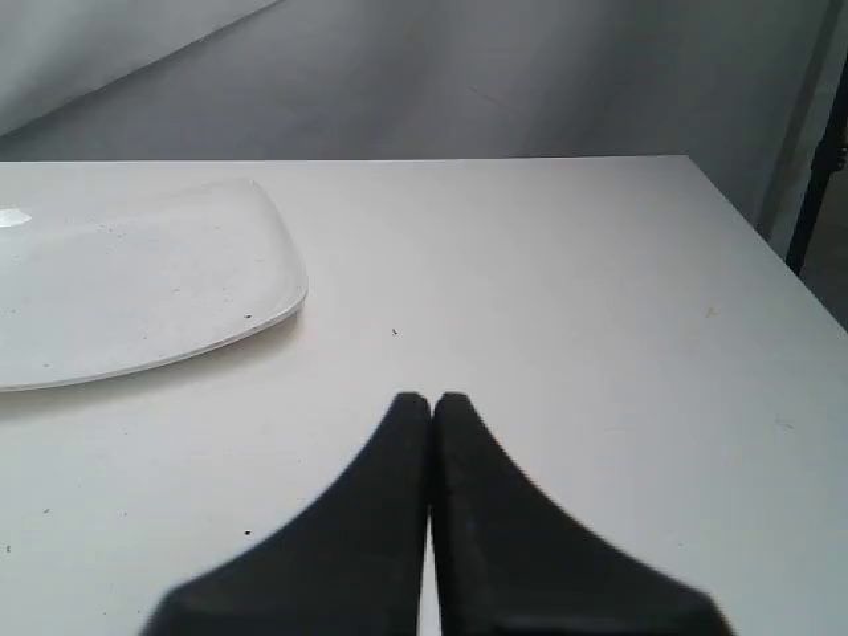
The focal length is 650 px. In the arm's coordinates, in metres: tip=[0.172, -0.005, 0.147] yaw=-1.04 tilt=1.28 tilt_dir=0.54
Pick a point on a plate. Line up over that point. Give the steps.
Plate: pixel (134, 284)
Going straight down, the gripper lands: below the image
Gap right in the image ~ -0.207 m
Gap up in the image ~ 0.303 m
Image right, in the arm's axes = (cos(yaw), sin(yaw)) = (cos(-1.04), sin(-1.04)) = (0.506, -0.862)
Image up, in the arm's axes = (-sin(yaw), cos(yaw)) = (0.862, 0.506)
Move = gap right * image right + gap up * image up = -0.207 * (0.506, -0.862) + 0.303 * (0.862, 0.506) = (0.156, 0.332) m
Goal = tip + move = (0.172, -0.005) + (0.156, 0.332) = (0.328, 0.327) m
Length of the move = sqrt(0.156**2 + 0.332**2) = 0.367 m
Lined up before the move (within 0.02 m)? 0.367 >= 0.02, so no
